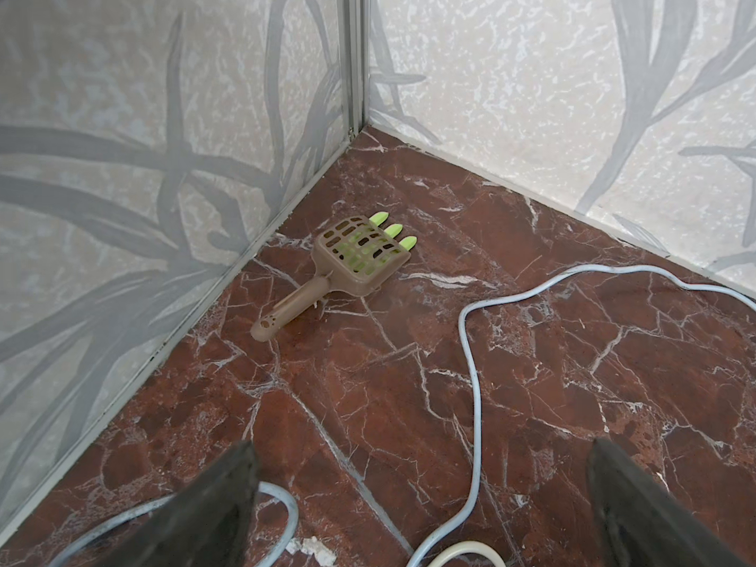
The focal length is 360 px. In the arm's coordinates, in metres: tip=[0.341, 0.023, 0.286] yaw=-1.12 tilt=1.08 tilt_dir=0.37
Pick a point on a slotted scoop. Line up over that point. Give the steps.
Slotted scoop: pixel (358, 254)
Where the gripper would land: (379, 502)
Gap right in the image ≈ -0.040 m
Gap up in the image ≈ 0.220 m
Image right, in the arm's axes = (cos(yaw), sin(yaw)) = (cos(-1.12), sin(-1.12)) = (0.436, -0.900)
Image up, in the arm's axes = (-sin(yaw), cos(yaw)) = (0.900, 0.436)
Move = gap right · image right + gap up · image up = -0.040 · (0.436, -0.900) + 0.220 · (0.900, 0.436) = (0.181, 0.132) m
Target = tip + move = (0.341, 0.023) + (0.181, 0.132) = (0.522, 0.155) m
Distance to move = √(0.181² + 0.132²) = 0.224 m
Already lined up (within 0.02 m)? 0.224 ≥ 0.02, so no
